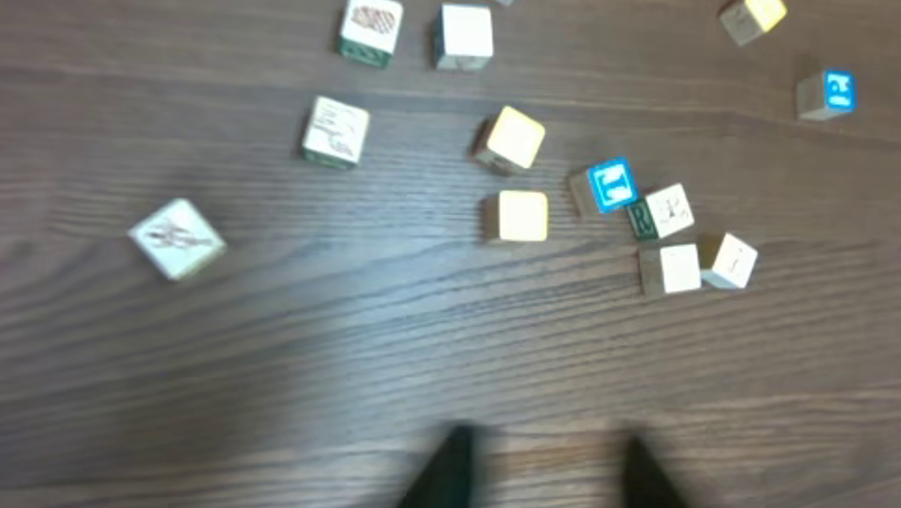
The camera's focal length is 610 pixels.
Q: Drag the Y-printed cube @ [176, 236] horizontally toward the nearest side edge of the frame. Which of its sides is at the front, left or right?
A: left
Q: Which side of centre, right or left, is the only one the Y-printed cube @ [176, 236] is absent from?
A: right
